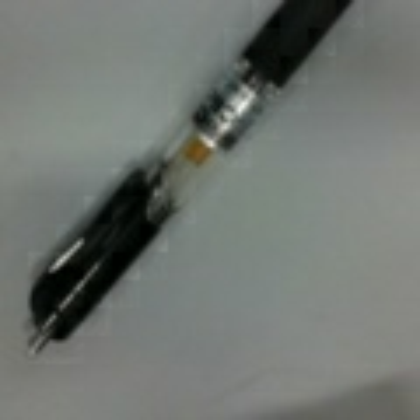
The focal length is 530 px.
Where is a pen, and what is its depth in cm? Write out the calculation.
Pixel: (78, 274)
Edge pixels: (161, 151), (200, 185)
Apparent size = √((200 − 161)² + (185 − 151)²) = 52 px
Actual size ≈ 1.3 cm
Depth = focal length × actual size / apparent size = 530 × 1.3 / 52 = 13.2 cm
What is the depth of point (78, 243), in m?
0.136
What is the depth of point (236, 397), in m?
0.162
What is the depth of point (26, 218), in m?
0.138
